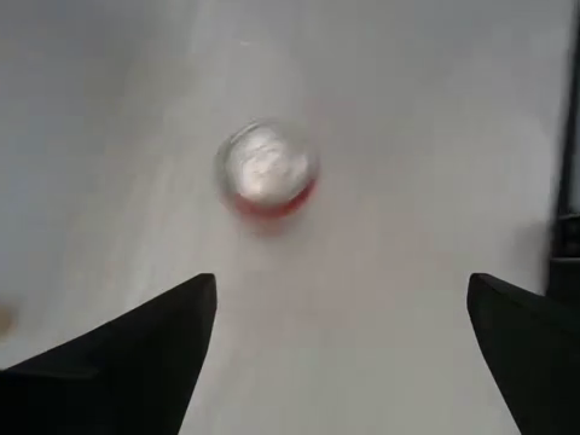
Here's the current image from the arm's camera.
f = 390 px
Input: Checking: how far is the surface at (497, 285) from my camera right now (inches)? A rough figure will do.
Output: 4 in
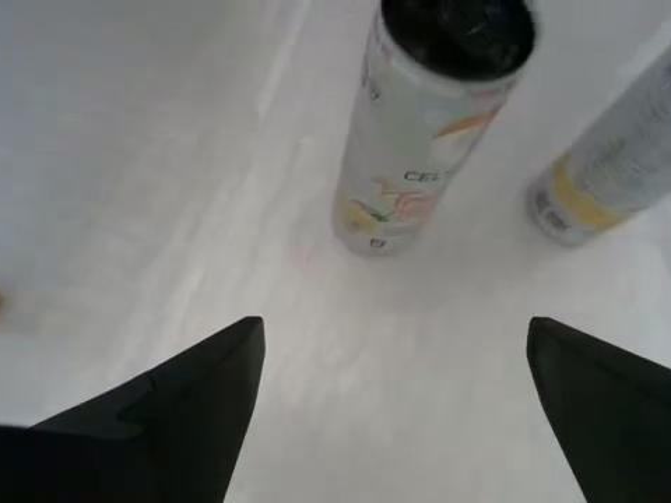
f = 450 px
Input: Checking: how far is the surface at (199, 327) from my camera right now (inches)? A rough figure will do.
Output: 10 in
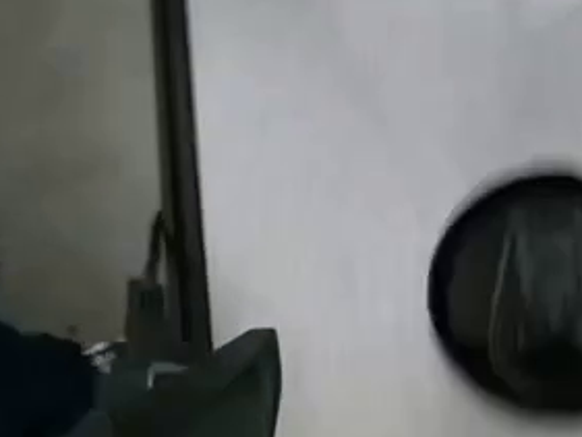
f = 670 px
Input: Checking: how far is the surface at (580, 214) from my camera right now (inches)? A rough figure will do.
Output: 5 in
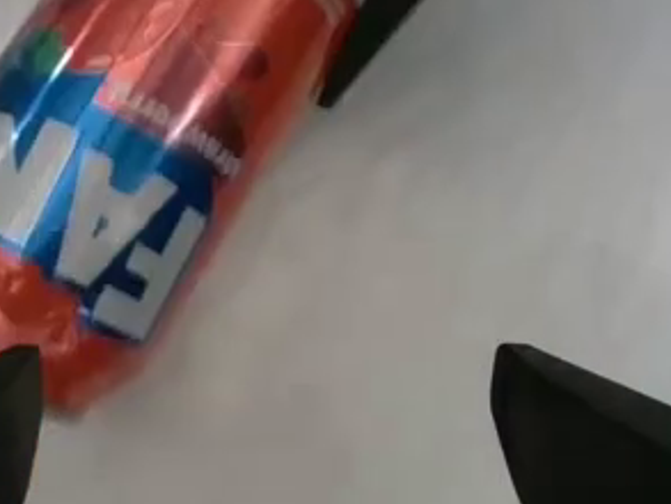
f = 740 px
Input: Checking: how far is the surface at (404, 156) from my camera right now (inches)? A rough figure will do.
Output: 9 in
